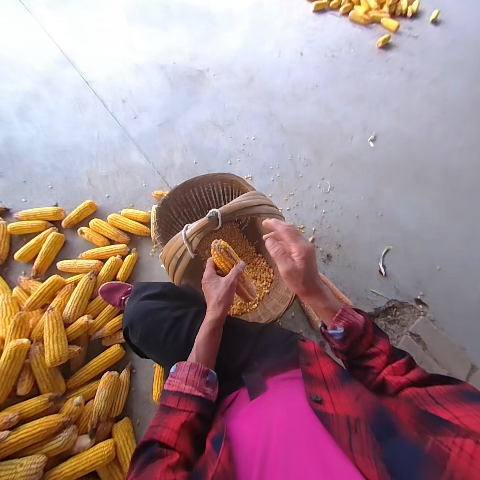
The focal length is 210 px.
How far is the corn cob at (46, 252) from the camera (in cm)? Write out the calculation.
Endpoints: (60, 232), (33, 277)
Real size ≈ 20.5 cm
Apparent size = √((60 − 33)² + (277 − 232)²) = 52 px
Depth = focal length × real size / apparent size = 210 × 20.5 / 52 = 82.8 cm
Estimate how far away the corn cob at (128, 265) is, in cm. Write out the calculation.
Endpoints: (135, 249), (120, 281)
Real size ≈ 14.5 cm
Apparent size = √((135 − 120)² + (281 − 249)²) = 35 px
Depth = focal length × real size / apparent size = 210 × 14.5 / 35 = 87.0 cm
